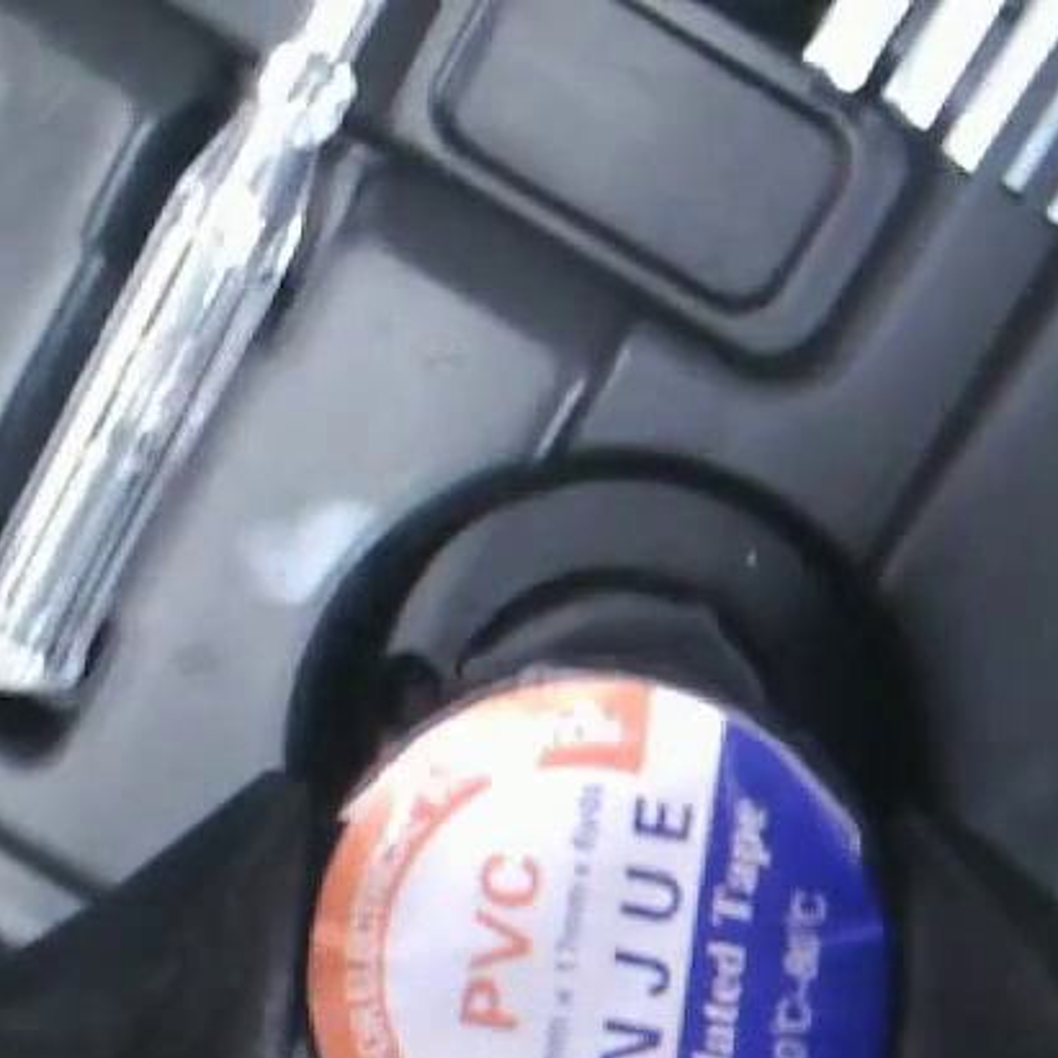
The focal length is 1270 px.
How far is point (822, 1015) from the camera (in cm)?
10.6
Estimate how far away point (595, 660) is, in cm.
10.9
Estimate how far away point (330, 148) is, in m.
0.13
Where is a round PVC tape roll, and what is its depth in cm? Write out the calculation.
Position in the image: (601, 940)
Edges: (310, 956), (886, 956)
Size in the image = 886 - 310 = 576 px
Actual size ~ 4.8 cm
Distance = focal length * actual size / size in the image = 1270 * 4.8 / 576 = 10.6 cm
